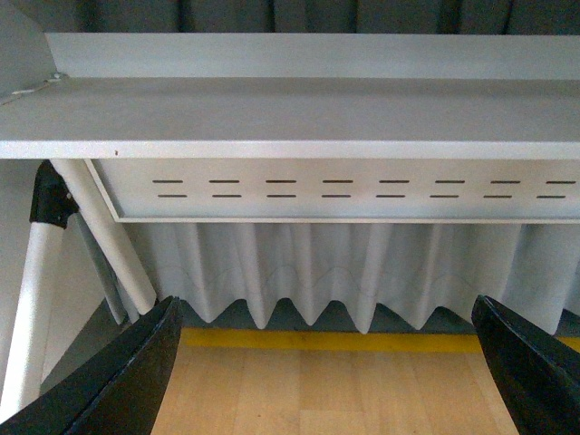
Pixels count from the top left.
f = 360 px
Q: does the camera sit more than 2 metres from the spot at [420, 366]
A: no
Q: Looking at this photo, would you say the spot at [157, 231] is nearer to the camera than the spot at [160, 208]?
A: no
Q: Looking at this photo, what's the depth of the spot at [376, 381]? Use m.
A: 0.725
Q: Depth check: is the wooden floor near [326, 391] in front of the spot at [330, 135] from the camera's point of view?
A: no
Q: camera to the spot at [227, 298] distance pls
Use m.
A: 0.780
